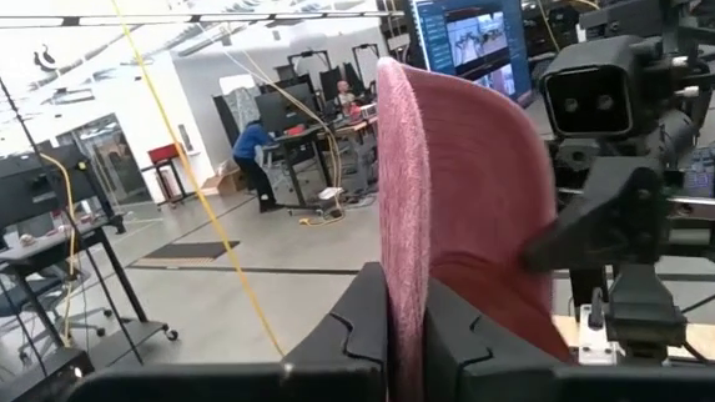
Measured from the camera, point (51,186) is 98.4 in away.
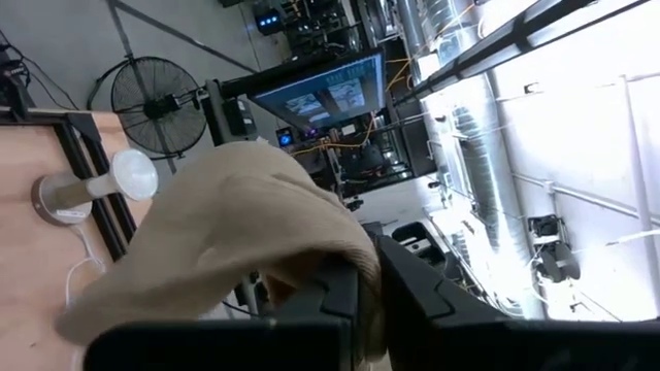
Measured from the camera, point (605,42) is 96.6 in away.
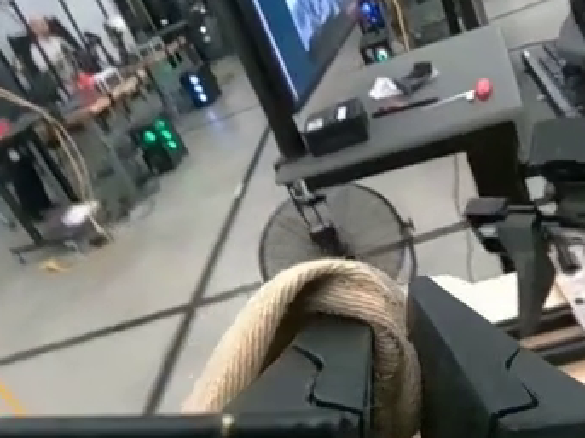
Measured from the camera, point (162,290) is 125.9 in away.
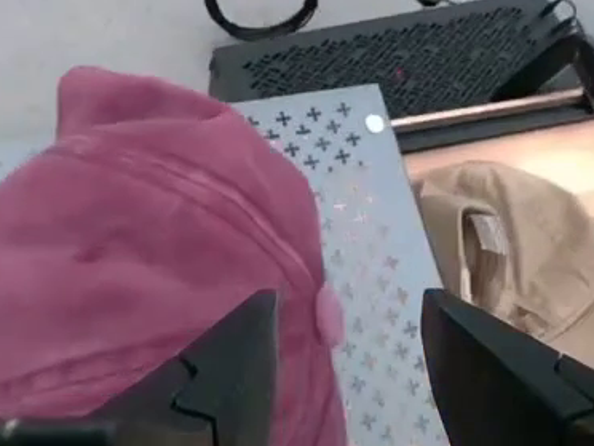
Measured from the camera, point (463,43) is 32.2 in away.
